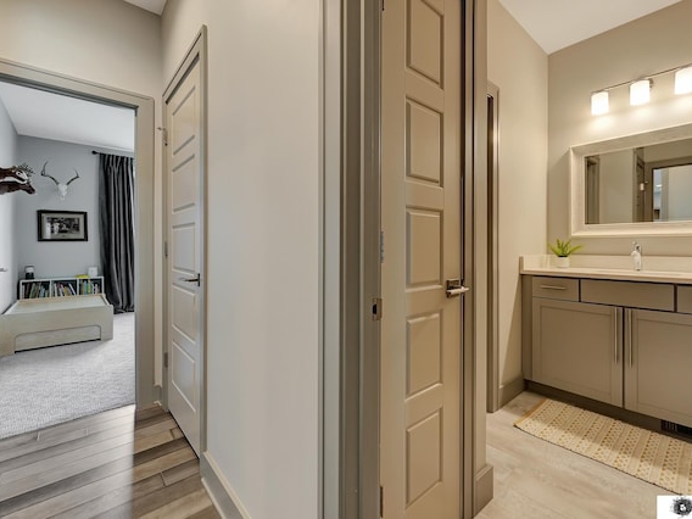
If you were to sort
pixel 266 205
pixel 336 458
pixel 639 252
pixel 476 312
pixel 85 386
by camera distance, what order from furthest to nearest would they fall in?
pixel 85 386
pixel 639 252
pixel 476 312
pixel 266 205
pixel 336 458

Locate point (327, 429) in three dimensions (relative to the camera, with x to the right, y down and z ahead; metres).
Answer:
(-0.05, 0.43, 0.87)

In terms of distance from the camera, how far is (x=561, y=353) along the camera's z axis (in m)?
2.38

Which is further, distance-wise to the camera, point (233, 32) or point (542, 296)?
point (542, 296)

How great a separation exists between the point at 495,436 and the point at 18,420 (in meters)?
2.97

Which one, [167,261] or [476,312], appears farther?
[167,261]

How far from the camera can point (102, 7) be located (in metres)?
2.25

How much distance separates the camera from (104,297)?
15.6ft

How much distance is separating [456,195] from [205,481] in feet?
5.66

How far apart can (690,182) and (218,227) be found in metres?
3.02

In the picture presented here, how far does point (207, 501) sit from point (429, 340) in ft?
4.04

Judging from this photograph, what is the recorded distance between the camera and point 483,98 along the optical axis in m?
1.43

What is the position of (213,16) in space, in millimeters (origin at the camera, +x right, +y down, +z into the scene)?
(-601, -1112, 1581)

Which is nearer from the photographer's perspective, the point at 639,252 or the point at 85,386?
the point at 639,252

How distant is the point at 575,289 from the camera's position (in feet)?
7.55

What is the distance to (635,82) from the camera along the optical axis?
2382mm

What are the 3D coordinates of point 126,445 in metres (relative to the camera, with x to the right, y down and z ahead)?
(-1.23, 1.05, 1.96)

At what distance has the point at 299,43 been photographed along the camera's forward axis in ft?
3.25

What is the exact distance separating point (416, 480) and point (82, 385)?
2.88m

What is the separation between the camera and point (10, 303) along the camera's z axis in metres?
4.43

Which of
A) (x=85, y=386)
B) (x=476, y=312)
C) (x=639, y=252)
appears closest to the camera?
(x=476, y=312)

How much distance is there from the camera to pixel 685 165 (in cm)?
226

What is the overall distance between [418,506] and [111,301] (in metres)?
6.15
